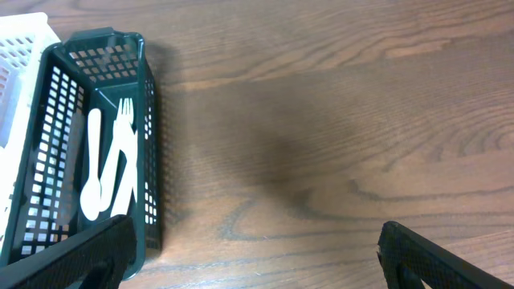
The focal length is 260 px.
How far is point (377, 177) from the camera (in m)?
0.34
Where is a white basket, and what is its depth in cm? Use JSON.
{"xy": [27, 35], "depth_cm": 36.6}
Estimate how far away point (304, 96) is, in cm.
39.1
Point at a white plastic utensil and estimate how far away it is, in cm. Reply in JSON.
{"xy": [91, 189], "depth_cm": 33.0}
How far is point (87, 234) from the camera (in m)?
0.08
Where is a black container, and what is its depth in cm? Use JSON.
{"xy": [95, 72], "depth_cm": 37.6}
